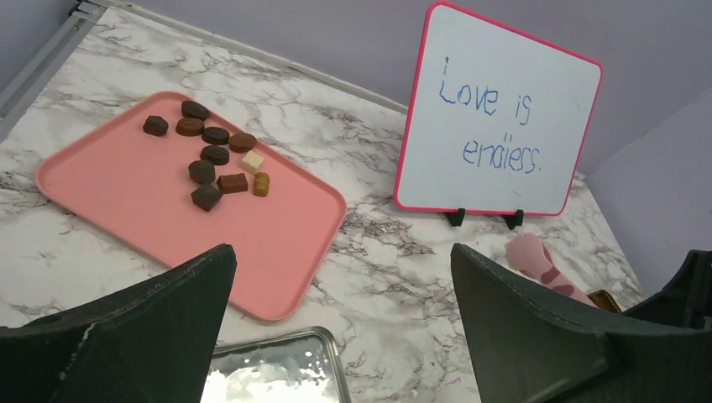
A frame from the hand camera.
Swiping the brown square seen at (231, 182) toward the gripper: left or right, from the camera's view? right
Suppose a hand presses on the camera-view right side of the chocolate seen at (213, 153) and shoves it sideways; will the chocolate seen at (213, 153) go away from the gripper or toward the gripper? away from the gripper
